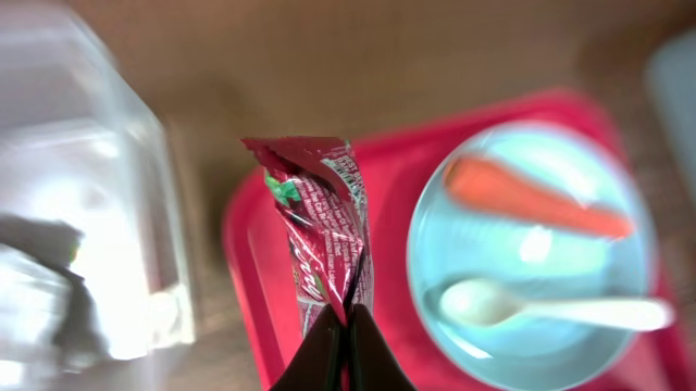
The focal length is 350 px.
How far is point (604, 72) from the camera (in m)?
0.29
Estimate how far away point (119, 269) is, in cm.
23.0
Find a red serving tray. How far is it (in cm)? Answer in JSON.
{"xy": [399, 158], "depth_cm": 26.2}
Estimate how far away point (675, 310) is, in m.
0.28
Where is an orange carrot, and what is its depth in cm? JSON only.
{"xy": [484, 185], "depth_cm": 22.8}
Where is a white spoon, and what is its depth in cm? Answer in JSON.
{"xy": [476, 303], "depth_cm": 24.8}
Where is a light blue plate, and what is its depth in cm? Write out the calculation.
Pixel: (533, 353)
Opposite edges: (413, 215), (636, 295)
Size in pixels = √((636 - 413)² + (295 - 215)²) = 237 px
True size ≈ 17.6 cm
Distance = focal length × true size / size in pixels = 350 × 17.6 / 237 = 26.0 cm
